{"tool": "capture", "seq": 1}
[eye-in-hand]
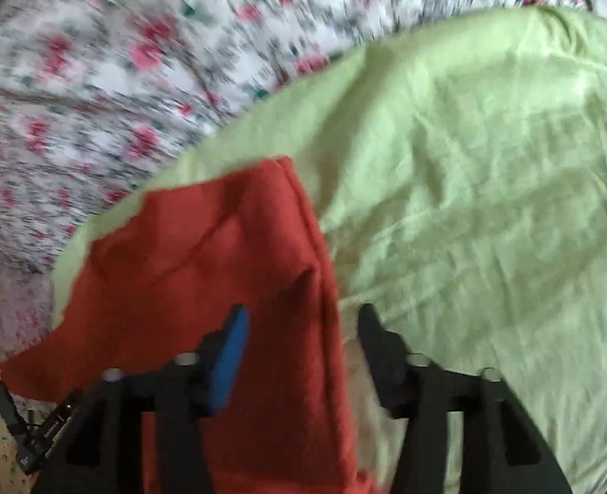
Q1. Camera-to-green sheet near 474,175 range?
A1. 5.1 inches

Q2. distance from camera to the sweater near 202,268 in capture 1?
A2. 7.5 inches

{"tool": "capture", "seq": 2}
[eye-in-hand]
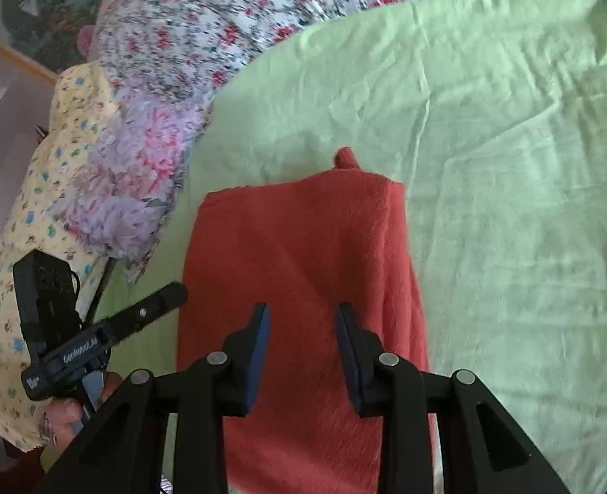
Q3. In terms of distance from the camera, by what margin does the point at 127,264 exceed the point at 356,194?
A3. 12.9 inches

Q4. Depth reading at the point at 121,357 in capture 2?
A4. 16.1 inches

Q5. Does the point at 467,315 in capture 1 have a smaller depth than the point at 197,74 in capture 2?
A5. yes

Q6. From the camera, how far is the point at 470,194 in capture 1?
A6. 5.1 inches

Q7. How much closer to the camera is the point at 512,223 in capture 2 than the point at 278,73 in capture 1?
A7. 2.0 inches

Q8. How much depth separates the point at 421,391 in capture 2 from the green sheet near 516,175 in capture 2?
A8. 2.9 inches

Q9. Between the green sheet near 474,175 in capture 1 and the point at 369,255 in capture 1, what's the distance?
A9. 3.3 inches

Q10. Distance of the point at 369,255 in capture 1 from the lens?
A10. 5.8 inches

